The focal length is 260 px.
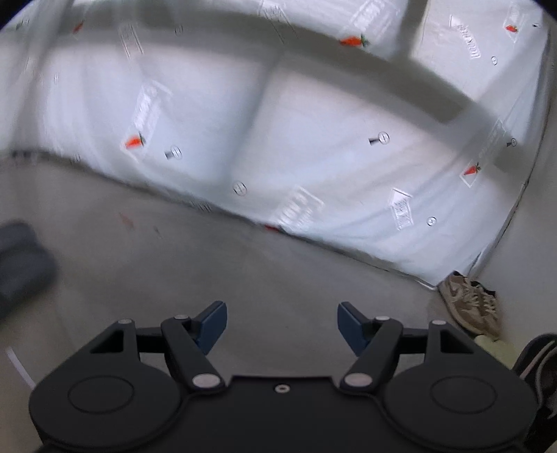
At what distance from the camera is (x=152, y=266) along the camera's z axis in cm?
40.3

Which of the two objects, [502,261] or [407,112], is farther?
[502,261]

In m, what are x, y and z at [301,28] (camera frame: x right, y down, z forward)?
(0.042, -0.507, 0.453)

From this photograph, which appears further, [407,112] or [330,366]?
[407,112]

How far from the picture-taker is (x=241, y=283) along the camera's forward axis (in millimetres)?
460

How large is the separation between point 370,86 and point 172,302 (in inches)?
24.23

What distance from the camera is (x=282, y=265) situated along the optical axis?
56.5 centimetres

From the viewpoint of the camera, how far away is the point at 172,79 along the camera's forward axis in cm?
50.7

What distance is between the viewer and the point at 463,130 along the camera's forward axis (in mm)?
532

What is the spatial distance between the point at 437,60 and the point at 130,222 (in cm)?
85.3

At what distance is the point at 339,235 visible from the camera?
2.237ft

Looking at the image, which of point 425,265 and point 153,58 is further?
point 425,265

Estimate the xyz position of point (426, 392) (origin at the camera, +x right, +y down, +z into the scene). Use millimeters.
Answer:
(38, 39, 52)

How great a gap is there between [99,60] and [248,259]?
727 mm

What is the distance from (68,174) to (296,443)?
33.80 inches

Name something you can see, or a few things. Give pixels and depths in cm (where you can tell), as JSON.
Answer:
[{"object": "dark blurred slipper", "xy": [21, 258]}, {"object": "white plastic sheet", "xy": [313, 146], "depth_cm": 58.8}, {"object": "grey floor", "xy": [174, 265], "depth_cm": 43.0}]

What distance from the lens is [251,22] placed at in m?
0.445

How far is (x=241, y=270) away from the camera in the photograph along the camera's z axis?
0.491 meters
